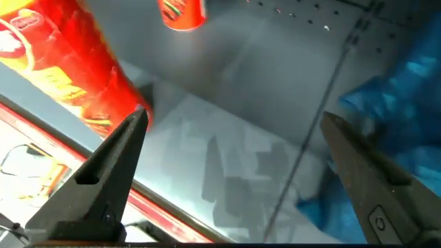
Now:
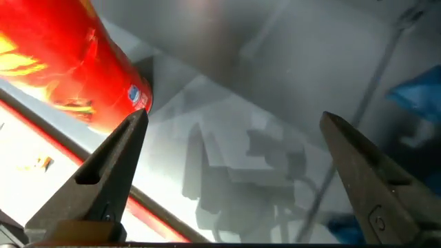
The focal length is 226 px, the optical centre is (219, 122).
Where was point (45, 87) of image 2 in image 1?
[82, 106]
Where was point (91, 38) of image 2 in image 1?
[113, 72]
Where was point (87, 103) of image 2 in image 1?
[107, 117]
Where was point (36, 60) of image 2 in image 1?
[84, 88]
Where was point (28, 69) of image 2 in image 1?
[75, 94]
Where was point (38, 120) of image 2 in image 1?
[62, 136]
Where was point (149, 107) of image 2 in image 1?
[151, 121]
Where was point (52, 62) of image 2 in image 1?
[89, 89]
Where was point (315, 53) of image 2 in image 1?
[281, 72]
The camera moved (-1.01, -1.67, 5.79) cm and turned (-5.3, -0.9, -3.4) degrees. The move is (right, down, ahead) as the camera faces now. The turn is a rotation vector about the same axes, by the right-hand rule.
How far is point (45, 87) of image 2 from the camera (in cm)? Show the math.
Same point in image 1: (82, 106)
Lens distortion: small
Corrected for the turn = (82, 106) rotated by (5.3, 0.9, 3.4) degrees = (87, 77)
Disparity in x = 87 − 45 = 42 px
Pixels from centre = 87 − 219 = -132 px
Depth = (focal length × move right − pixels from centre × move ahead) ÷ disparity = (226 × (-1.01) − (-132) × 5.79) ÷ 42 = (-228.26 − (-764.28)) ÷ 42 = 536.02 ÷ 42 = 12.8 cm
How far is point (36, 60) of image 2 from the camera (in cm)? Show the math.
Same point in image 1: (84, 88)
Lens distortion: small
Corrected for the turn = (84, 88) rotated by (5.3, 0.9, 3.4) degrees = (89, 59)
Disparity in x = 89 − 36 = 53 px
Pixels from centre = 89 − 219 = -130 px
Depth = (focal length × move right − pixels from centre × move ahead) ÷ disparity = (226 × (-1.01) − (-130) × 5.79) ÷ 53 = (-228.26 − (-752.7)) ÷ 53 = 524.44 ÷ 53 = 9.9 cm
